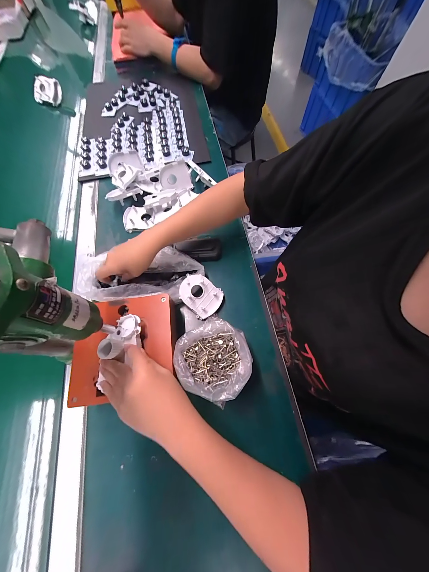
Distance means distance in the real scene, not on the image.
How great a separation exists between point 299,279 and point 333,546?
25.8 cm

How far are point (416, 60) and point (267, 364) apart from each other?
1.485m

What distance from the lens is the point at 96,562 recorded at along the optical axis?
0.262m

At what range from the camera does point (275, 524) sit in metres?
0.194

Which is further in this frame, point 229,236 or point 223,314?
point 229,236

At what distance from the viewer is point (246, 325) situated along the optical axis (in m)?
0.375

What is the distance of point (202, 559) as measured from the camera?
27.3 cm

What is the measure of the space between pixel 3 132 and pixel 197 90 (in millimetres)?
1119

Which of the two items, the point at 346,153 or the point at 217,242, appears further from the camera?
the point at 217,242

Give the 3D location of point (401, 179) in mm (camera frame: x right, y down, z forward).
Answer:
(167, -95, 174)

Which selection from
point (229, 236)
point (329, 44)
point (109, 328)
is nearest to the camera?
point (109, 328)

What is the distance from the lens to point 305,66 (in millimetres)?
1487

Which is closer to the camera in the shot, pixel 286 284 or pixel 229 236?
pixel 286 284

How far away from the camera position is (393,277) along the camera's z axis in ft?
0.628

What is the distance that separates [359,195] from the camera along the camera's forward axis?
206 mm

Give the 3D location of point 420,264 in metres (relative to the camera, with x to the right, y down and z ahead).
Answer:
(0.187, -0.020, 0.177)

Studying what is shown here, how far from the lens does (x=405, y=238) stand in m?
0.179

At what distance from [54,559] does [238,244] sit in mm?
673

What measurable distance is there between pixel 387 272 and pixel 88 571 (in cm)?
52.5

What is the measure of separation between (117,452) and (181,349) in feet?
0.648

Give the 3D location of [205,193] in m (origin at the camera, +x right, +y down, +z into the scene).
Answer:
(-0.016, -0.164, 0.345)

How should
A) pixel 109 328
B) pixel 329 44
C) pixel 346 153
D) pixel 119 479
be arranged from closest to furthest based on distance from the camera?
pixel 346 153, pixel 109 328, pixel 119 479, pixel 329 44

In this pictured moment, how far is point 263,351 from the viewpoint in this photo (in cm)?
35.2
